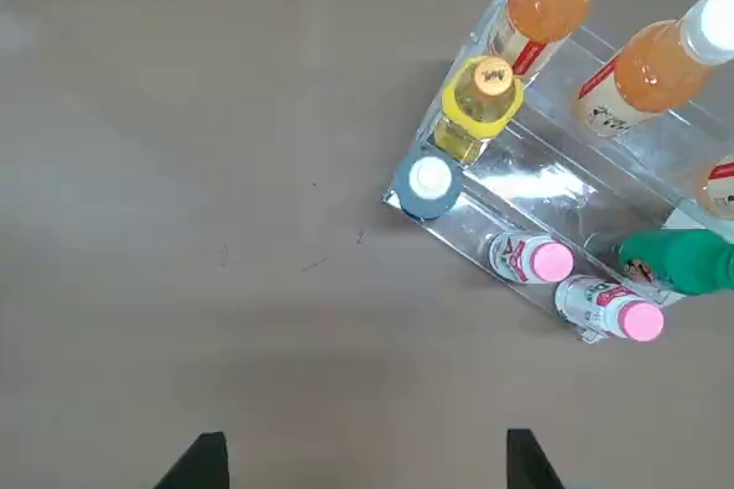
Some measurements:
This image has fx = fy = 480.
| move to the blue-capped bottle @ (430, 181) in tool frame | 3.8 centimeters right, 9.9 centimeters up, 30.5 centimeters forward. |
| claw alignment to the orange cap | 7.9 centimeters right, 17.1 centimeters up. |
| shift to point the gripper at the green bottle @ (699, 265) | 27.8 centimeters right, 2.3 centimeters up. |
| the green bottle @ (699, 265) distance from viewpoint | 42.6 centimeters. |
